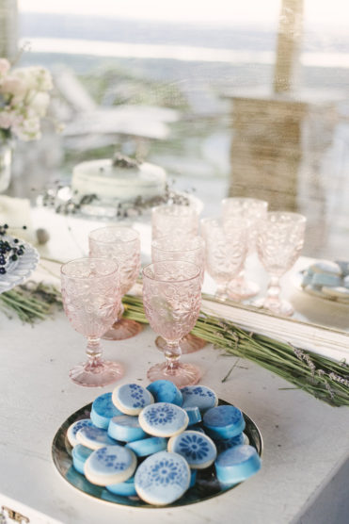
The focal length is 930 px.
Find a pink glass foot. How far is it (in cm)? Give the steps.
Location: (96, 372)
Edges: (69, 375), (123, 370)
Size in the image = √((123 − 69)² + (375 − 370)²) = 54 px
Actual size ≈ 8.0 cm
Depth = focal length × actual size / size in the image = 930 × 8.0 / 54 = 137.8 cm
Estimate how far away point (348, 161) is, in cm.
141.5
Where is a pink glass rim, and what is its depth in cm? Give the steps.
Location: (172, 263)
Edges: (142, 270), (200, 270)
Size in the image = 200 − 142 = 58 px
Actual size ≈ 8.3 cm
Depth = focal length × actual size / size in the image = 930 × 8.3 / 58 = 133.1 cm
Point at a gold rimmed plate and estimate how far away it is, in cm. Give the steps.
Location: (103, 494)
Edges: (54, 462), (261, 454)
Size in the image = √((261 − 54)² + (462 − 454)²) = 207 px
Actual size ≈ 25.0 cm
Depth = focal length × actual size / size in the image = 930 × 25.0 / 207 = 112.3 cm
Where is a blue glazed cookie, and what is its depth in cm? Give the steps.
Location: (162, 478)
Edges: (138, 495), (186, 462)
Size in the image = √((186 − 138)² + (495 − 462)²) = 58 px
Actual size ≈ 6.8 cm
Depth = focal length × actual size / size in the image = 930 × 6.8 / 58 = 109.0 cm
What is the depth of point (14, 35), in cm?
173.8
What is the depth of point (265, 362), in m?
1.39
